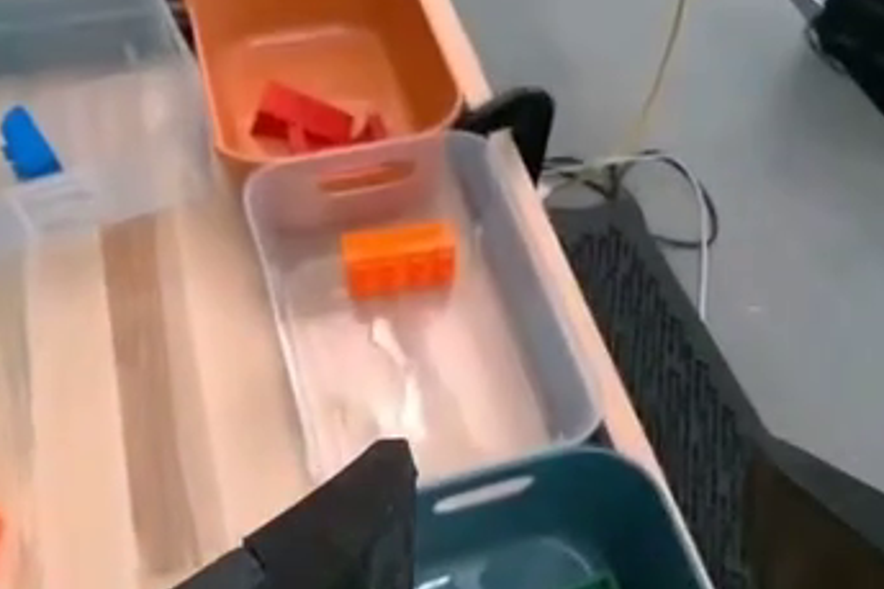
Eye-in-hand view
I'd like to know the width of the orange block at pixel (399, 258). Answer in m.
0.040 metres
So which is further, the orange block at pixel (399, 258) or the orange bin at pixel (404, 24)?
The orange bin
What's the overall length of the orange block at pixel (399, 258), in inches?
2.6 inches
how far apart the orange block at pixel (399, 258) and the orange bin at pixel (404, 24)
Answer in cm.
18.7 centimetres
